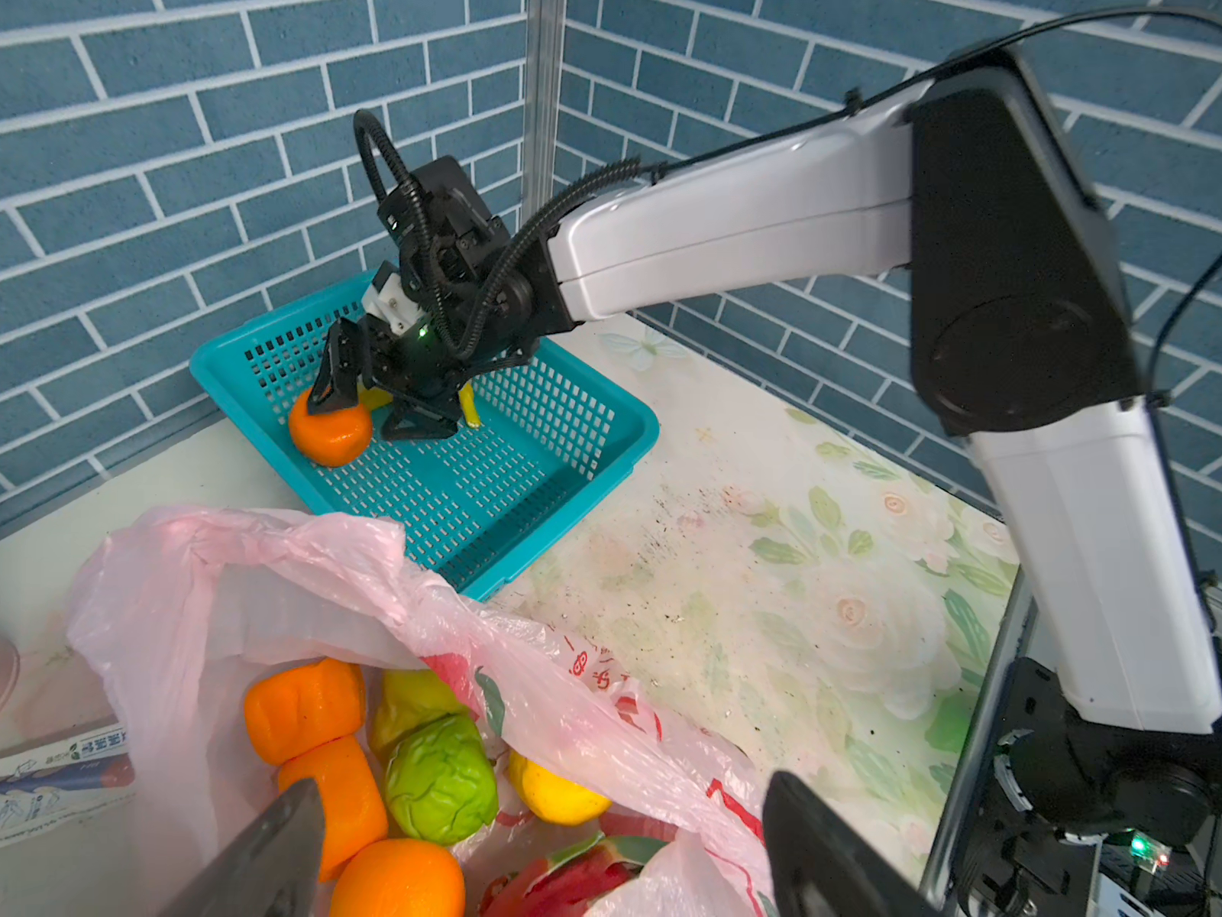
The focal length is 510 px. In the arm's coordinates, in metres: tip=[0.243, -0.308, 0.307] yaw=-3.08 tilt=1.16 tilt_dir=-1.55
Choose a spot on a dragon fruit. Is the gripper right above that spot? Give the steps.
Dragon fruit: at (570, 881)
Where the gripper would land: (493, 912)
Error right in the picture ≈ 0.039 m
Error up in the picture ≈ 0.009 m
Picture right, in the arm's axes = (cos(yaw), sin(yaw)) = (cos(-3.08), sin(-3.08)) = (-0.998, -0.062)
Picture up, in the arm's axes = (-sin(yaw), cos(yaw)) = (0.062, -0.998)
Move = error right · picture right + error up · picture up = 0.039 · (-0.998, -0.062) + 0.009 · (0.062, -0.998) = (-0.038, -0.011) m
Goal = tip + move = (0.243, -0.308) + (-0.038, -0.011) = (0.205, -0.319) m
Length of the move = √((-0.038)² + (-0.011)²) = 0.040 m
Lined up (within 0.02 m)? 0.040 ≥ 0.02, so no
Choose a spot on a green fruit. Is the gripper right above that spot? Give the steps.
Green fruit: at (441, 778)
Where the gripper would land: (493, 912)
Error right in the picture ≈ -0.036 m
Error up in the picture ≈ 0.057 m
Picture right, in the arm's axes = (cos(yaw), sin(yaw)) = (cos(-3.08), sin(-3.08)) = (-0.998, -0.062)
Picture up, in the arm's axes = (-sin(yaw), cos(yaw)) = (0.062, -0.998)
Move = error right · picture right + error up · picture up = -0.036 · (-0.998, -0.062) + 0.057 · (0.062, -0.998) = (0.039, -0.055) m
Goal = tip + move = (0.243, -0.308) + (0.039, -0.055) = (0.282, -0.363) m
Length of the move = √(0.039² + (-0.055)²) = 0.067 m
Lined up (within 0.02 m)? 0.067 ≥ 0.02, so no
